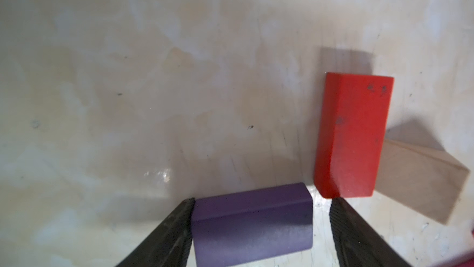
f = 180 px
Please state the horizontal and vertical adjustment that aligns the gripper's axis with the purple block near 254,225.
left: 0.3 centimeters, down: 0.0 centimeters
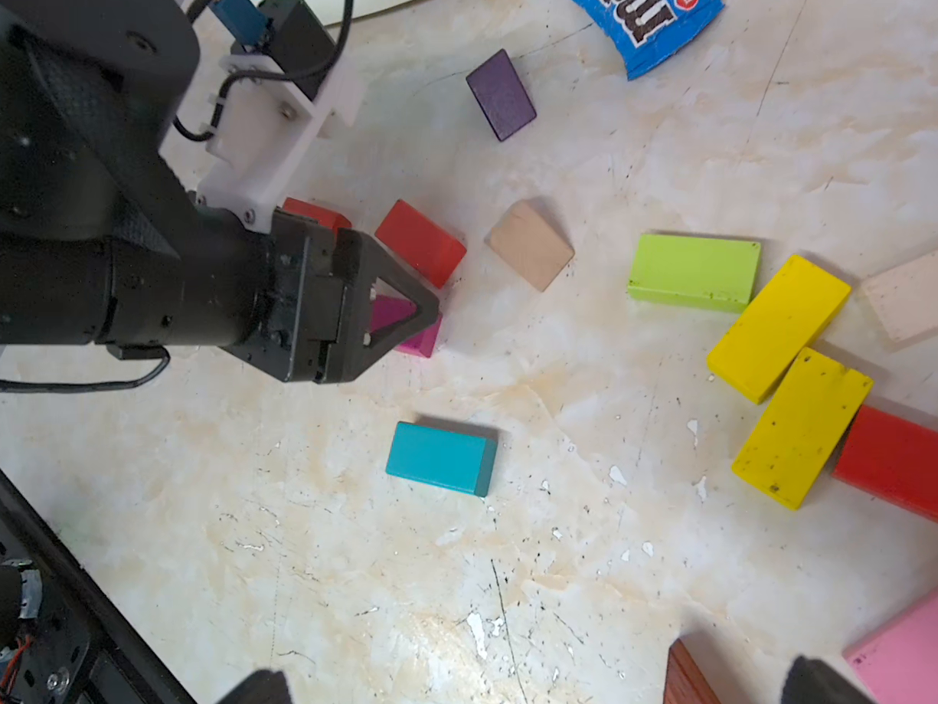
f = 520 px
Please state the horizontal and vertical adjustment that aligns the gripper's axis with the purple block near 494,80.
left: 2.9 centimeters, up: 11.1 centimeters
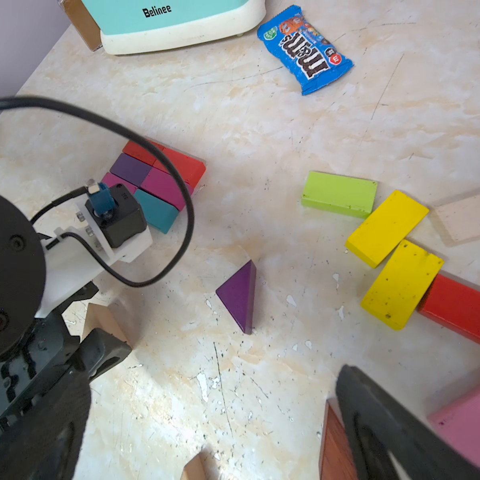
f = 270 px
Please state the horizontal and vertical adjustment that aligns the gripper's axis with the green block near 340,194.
right: 11.6 centimeters, up: 0.5 centimeters
